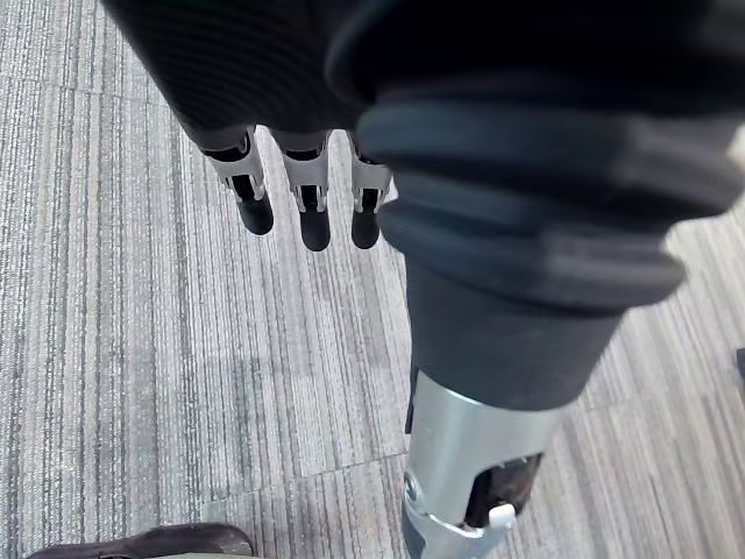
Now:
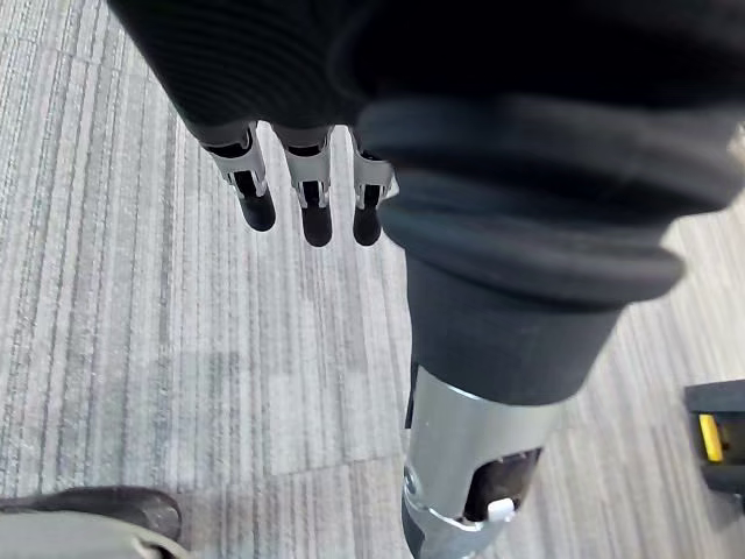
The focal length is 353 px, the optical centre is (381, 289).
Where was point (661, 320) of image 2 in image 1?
[706, 280]
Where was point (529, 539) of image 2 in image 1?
[574, 523]
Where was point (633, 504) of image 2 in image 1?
[687, 480]
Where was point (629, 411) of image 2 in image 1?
[675, 383]
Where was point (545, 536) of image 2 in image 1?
[591, 519]
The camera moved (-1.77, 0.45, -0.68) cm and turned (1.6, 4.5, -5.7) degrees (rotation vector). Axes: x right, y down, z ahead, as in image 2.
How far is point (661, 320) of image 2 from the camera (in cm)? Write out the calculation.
Same point in image 1: (706, 280)
Lens distortion: small
Corrected for the turn = (706, 280) rotated by (-1.6, -4.5, 5.7) degrees = (657, 319)
Disparity in x = 657 - 661 = -4 px, too small to triangulate
Estimated depth ~ 104.8 cm
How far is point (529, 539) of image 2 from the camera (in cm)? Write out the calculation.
Same point in image 1: (574, 523)
Lens distortion: small
Corrected for the turn = (574, 523) rotated by (-1.6, -4.5, 5.7) degrees = (519, 545)
Disparity in x = 519 - 529 = -10 px
Pixels from centre = 519 - 381 = 138 px
Depth = (focal length * move right - pixels from centre * move ahead) / disparity = (353 * (-1.77) - 138 * (-0.68)) / (-10) = (-624.81 - (-93.84)) / (-10) = -530.97 / (-10) = 53.1 cm
